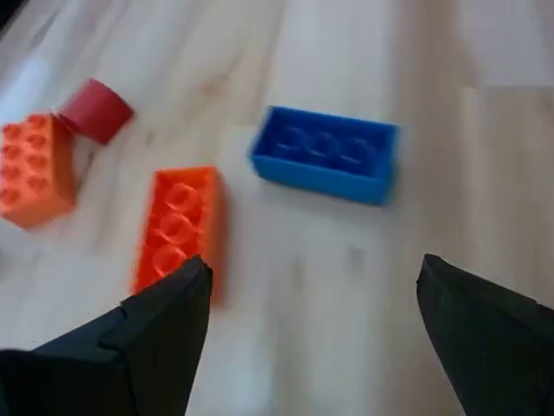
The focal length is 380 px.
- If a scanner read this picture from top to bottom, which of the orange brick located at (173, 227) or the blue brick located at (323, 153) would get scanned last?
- the orange brick
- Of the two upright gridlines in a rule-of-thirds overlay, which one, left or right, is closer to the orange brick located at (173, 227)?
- left
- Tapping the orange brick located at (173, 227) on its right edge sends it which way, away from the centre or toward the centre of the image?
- away from the centre
